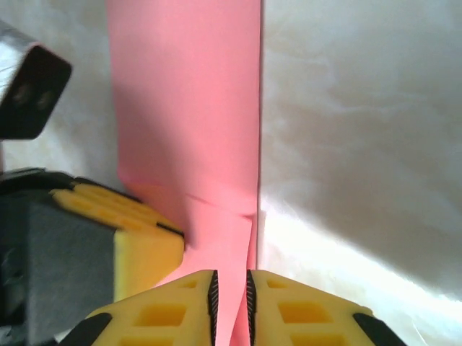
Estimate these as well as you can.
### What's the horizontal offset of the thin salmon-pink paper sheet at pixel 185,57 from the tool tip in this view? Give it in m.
left: 0.021

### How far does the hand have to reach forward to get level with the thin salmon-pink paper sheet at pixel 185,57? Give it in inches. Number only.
2.8

